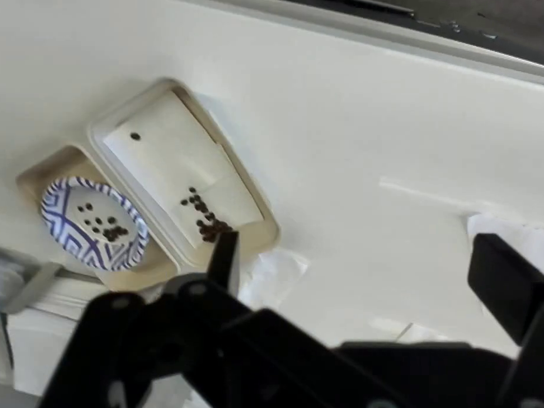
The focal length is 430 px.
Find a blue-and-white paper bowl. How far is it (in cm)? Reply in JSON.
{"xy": [76, 231], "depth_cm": 56.4}
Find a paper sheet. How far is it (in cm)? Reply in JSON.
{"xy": [170, 144], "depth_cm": 52.1}
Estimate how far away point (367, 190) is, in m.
0.523
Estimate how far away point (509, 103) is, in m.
0.444
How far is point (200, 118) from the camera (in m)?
0.497
